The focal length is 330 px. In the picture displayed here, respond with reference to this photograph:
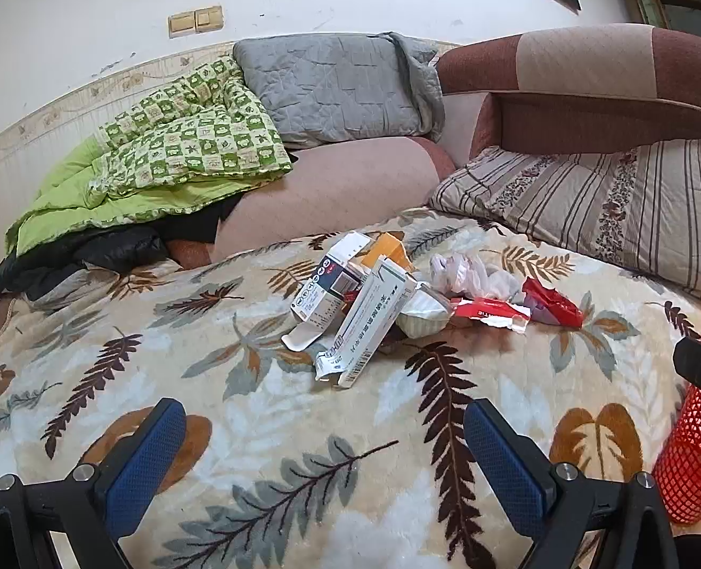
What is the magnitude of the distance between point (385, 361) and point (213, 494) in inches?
7.80

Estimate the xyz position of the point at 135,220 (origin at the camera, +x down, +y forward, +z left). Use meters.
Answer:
(-0.140, 0.561, 0.439)

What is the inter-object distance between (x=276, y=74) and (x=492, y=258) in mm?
703

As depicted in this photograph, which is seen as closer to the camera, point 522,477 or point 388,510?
point 522,477

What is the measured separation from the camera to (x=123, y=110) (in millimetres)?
701

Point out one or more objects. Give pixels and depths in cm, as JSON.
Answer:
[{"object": "leaf-patterned blanket", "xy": [275, 463], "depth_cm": 20.5}, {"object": "green quilt", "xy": [157, 165], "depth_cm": 57.5}]

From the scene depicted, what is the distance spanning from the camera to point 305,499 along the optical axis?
0.176 metres

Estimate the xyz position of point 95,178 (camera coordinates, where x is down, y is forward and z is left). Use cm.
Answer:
(-27.6, 59.4, 61.5)

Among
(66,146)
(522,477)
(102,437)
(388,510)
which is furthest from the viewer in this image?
(66,146)

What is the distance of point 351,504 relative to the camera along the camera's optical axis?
6.80 inches

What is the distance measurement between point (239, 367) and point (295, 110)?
0.689 metres

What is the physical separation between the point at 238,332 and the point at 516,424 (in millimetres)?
312

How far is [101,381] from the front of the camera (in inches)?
11.40

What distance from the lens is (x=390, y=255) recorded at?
1.216ft

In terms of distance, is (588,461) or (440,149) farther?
(440,149)

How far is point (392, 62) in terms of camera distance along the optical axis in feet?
2.775

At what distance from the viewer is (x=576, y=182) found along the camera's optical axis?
0.582 metres

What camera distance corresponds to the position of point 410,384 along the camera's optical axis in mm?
275
